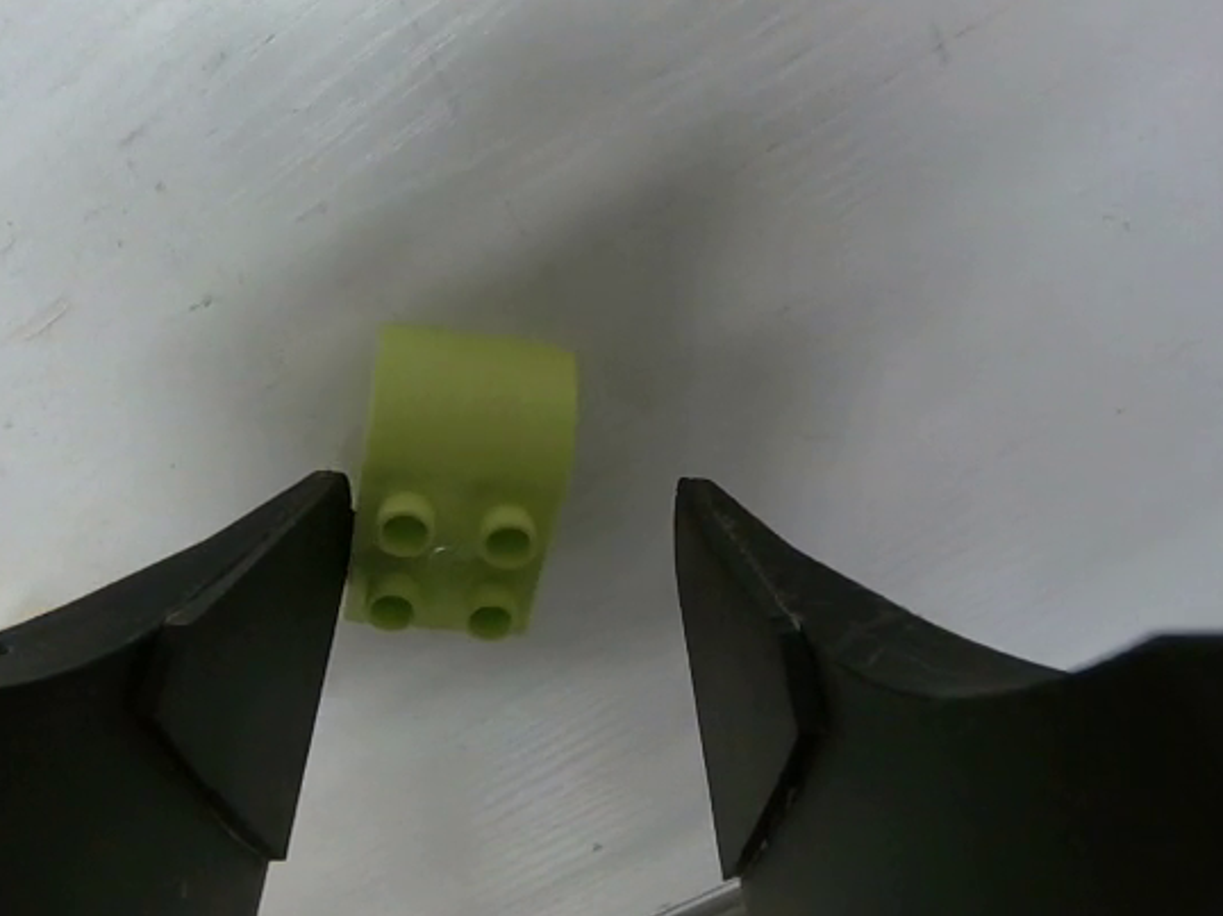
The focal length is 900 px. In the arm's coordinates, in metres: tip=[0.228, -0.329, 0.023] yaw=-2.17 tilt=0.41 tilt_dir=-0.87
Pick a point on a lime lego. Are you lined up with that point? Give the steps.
Lime lego: pixel (462, 439)
Where the gripper would land: (507, 497)
Offset right in the image ≈ -0.007 m
Offset up in the image ≈ 0.019 m
Image right, in the arm's axes = (cos(yaw), sin(yaw)) = (cos(-2.17), sin(-2.17)) = (-0.564, -0.826)
Image up, in the arm's axes = (-sin(yaw), cos(yaw)) = (0.826, -0.564)
Move = offset right · image right + offset up · image up = -0.007 · (-0.564, -0.826) + 0.019 · (0.826, -0.564) = (0.020, -0.005) m
New position = tip + move = (0.228, -0.329) + (0.020, -0.005) = (0.248, -0.334) m
Length of the move = √(0.020² + (-0.005)²) = 0.021 m
Lined up (within 0.02 m)? 0.021 ≥ 0.02, so no
